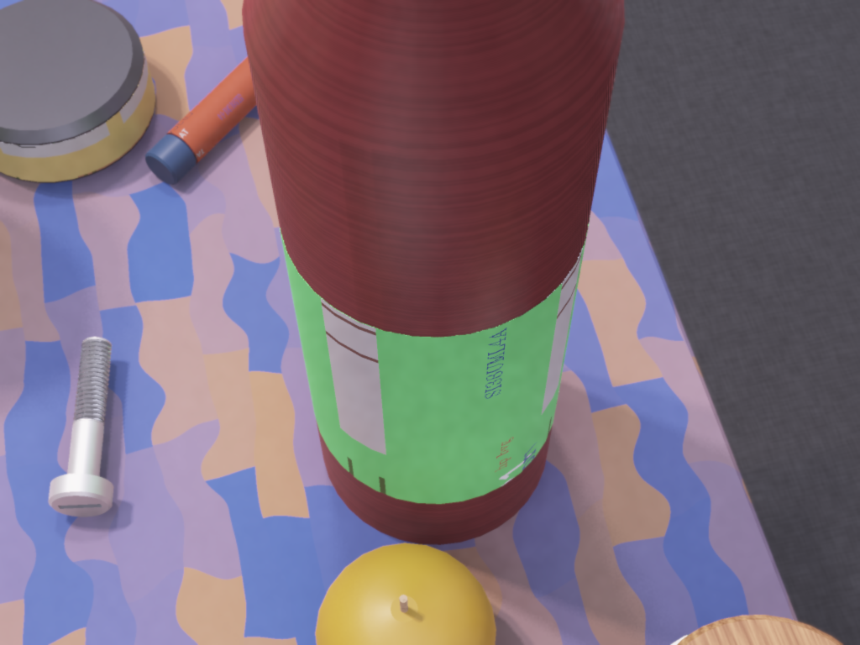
- the spot at (663, 400) vs the spot at (635, 92), which is further away
- the spot at (635, 92)
- Which sits further from the lens, the bolt near (86, 438) or the spot at (493, 280)?
- the bolt near (86, 438)
- Determine whether the spot at (508, 434) is positioned at a distance of less than 300 millimetres from the camera.
- no
